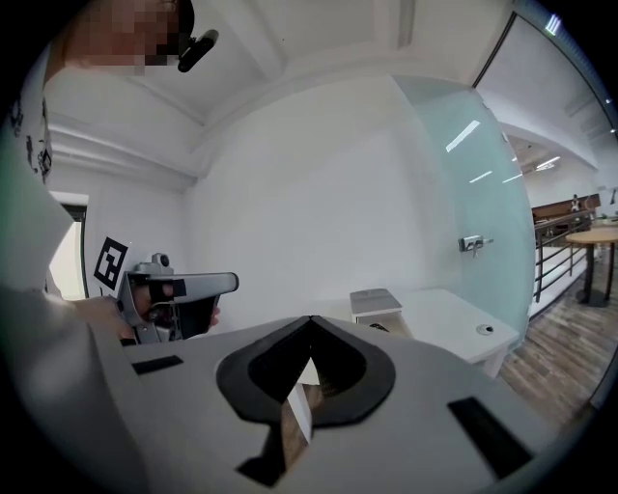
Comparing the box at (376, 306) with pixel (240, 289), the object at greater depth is pixel (240, 289).
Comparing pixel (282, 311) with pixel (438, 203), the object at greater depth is pixel (282, 311).
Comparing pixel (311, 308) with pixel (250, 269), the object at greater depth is pixel (250, 269).
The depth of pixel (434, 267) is 28.6 inches.
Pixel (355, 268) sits 33.9 inches from the camera.
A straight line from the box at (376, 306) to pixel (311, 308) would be 18.4 inches long.
